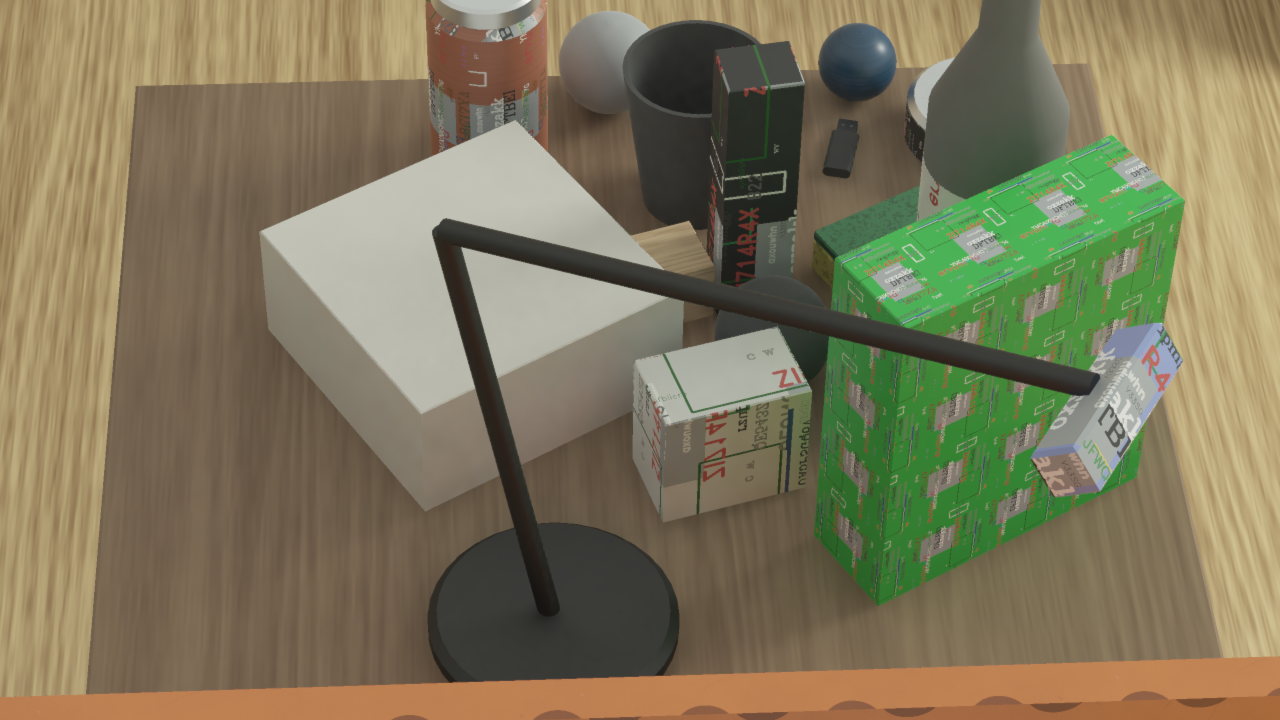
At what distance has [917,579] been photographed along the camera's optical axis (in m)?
1.79

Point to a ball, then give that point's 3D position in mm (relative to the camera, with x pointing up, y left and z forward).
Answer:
(857,62), at (182, -133, 2042)

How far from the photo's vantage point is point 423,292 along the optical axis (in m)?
1.84

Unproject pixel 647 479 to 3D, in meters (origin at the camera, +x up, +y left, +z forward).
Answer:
(-0.066, -0.004, 1.838)

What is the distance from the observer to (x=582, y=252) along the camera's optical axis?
1565 millimetres

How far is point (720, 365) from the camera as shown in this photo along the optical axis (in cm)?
180.4

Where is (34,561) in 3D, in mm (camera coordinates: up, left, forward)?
(-166, 499, 2755)

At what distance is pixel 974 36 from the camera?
175.8 centimetres

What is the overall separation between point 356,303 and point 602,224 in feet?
0.49

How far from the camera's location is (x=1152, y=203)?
170.4cm

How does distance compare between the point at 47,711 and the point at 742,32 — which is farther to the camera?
the point at 742,32

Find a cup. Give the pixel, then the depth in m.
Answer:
(662,121), 1.923 m

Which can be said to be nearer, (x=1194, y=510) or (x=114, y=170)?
(x=1194, y=510)

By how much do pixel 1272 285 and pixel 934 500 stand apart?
52.31 inches

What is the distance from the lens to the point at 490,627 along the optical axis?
1.75 m

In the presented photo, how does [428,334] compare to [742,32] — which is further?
[742,32]

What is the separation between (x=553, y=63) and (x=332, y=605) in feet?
4.88

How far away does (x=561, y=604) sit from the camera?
1.76m

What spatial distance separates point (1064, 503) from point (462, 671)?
349 mm
